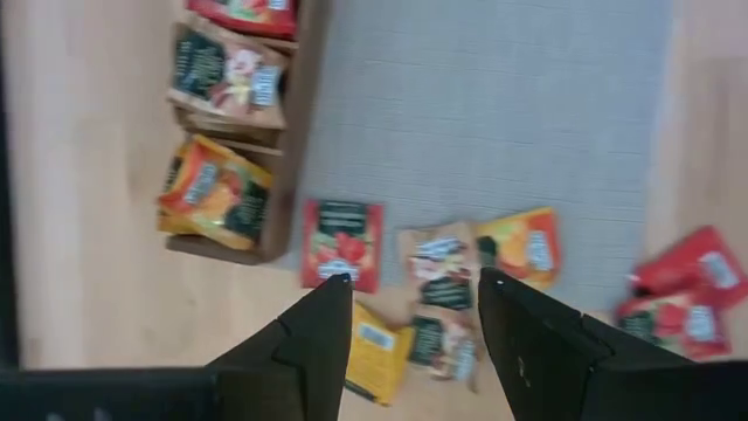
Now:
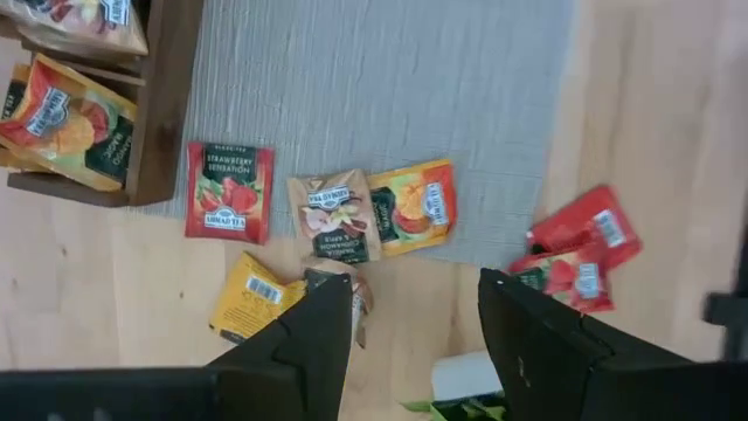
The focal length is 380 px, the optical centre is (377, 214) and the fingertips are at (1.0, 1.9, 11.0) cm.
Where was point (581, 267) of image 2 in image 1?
[691, 309]
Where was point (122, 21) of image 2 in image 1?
[268, 103]
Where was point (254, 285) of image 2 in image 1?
[365, 333]
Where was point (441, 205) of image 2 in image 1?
[544, 252]
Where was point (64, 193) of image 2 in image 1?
[207, 252]
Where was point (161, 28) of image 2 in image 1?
[296, 106]
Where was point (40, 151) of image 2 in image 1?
[192, 216]
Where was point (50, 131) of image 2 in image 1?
[200, 199]
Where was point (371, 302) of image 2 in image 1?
[479, 347]
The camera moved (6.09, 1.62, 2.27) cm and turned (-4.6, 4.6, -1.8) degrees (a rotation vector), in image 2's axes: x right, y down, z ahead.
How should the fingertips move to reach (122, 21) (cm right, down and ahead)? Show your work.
In image 1: (268, 103)
Lens distortion: small
With the camera's turn undone = (268, 103) rotated by (4.6, -4.6, 1.8) degrees = (235, 61)
Parallax in x = 235 - 122 = 113 px
Pixels from centre = 235 - 377 = -142 px
Depth = (focal length * move right - pixels from centre * move ahead) / parallax = (380 * 6.09 - (-142) * 2.27) / 113 = (2314.2 - (-322.34)) / 113 = 2636.54 / 113 = 23.3 cm
Right of the camera ~ -15.9 cm
Down from the camera ~ -12.0 cm
Offset = (right, down, depth) - fingertips = (-15.9, -12.0, 23.3) - (1.0, 1.9, 11.0) = (-16.9, -13.9, 12.3) cm
Between the fingers? no
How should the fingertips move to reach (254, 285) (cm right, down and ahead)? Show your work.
In image 1: (365, 333)
Lens distortion: small
With the camera's turn undone = (365, 333) rotated by (4.6, -4.6, 1.8) degrees = (332, 300)
Parallax in x = 332 - 254 = 78 px
Pixels from centre = 332 - 377 = -45 px
Depth = (focal length * move right - pixels from centre * move ahead) / parallax = (380 * 6.09 - (-45) * 2.27) / 78 = (2314.2 - (-102.15)) / 78 = 2416.35 / 78 = 31.0 cm
Right of the camera = (x - centre x) * depth / focal length = (254 - 377) * 31.0 / 380 = -10.0 cm
Down from the camera = (y - centre y) * depth / focal length = (285 - 214) * 31.0 / 380 = 5.8 cm
Offset = (right, down, depth) - fingertips = (-10.0, 5.8, 31.0) - (1.0, 1.9, 11.0) = (-11.0, 3.9, 20.0) cm
Between the fingers? no
